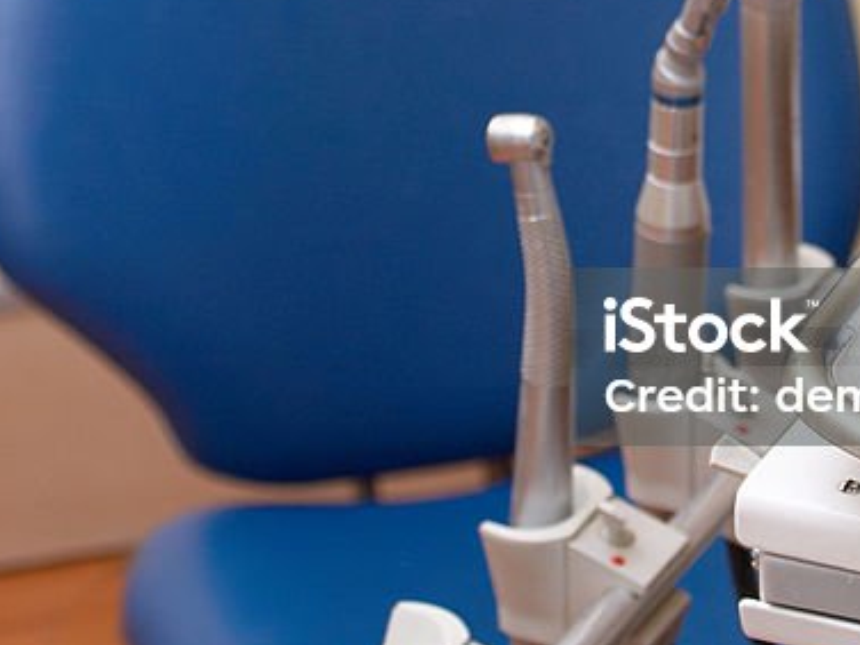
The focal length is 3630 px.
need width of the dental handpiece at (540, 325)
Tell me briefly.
Width-wise, the dental handpiece at (540, 325) comes in at 1.4 centimeters.

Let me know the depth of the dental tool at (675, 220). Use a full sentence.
The distance from the camera to the dental tool at (675, 220) comes out to 103.6 centimeters.

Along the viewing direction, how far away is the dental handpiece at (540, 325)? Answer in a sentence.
The dental handpiece at (540, 325) appears at a camera distance of 100.5 centimeters.

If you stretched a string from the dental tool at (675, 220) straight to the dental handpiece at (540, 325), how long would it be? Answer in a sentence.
In the real scene, the dental tool at (675, 220) and the dental handpiece at (540, 325) are separated by 5.6 centimeters, point to point.

